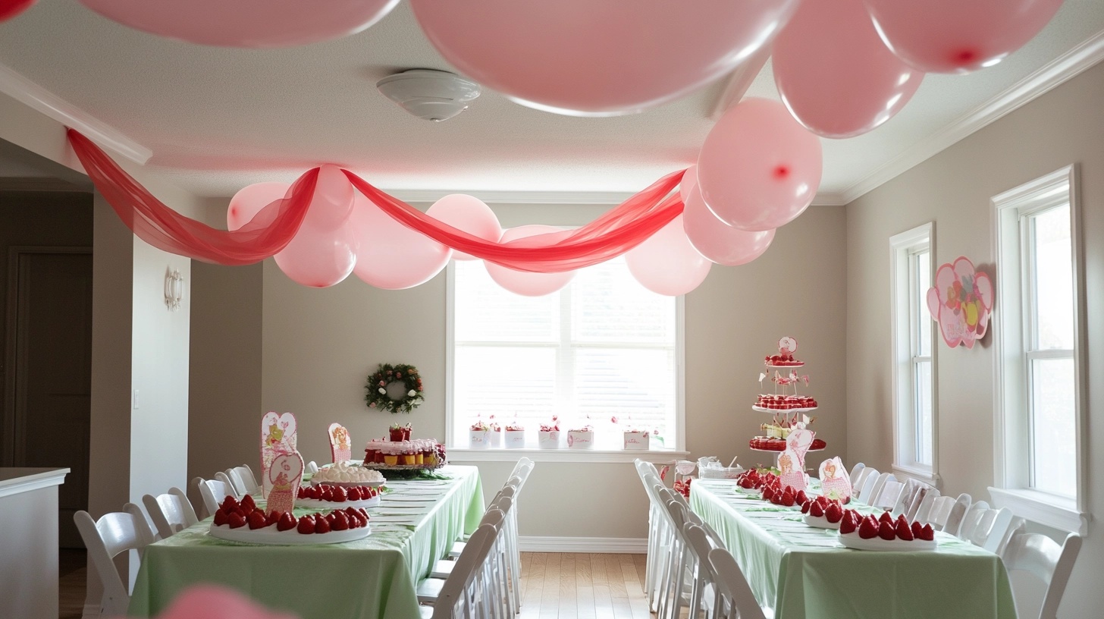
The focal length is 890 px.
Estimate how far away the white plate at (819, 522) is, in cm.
362.1
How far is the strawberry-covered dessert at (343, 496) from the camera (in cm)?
403.9
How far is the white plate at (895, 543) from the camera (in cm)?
316.4
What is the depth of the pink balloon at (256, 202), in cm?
469.1
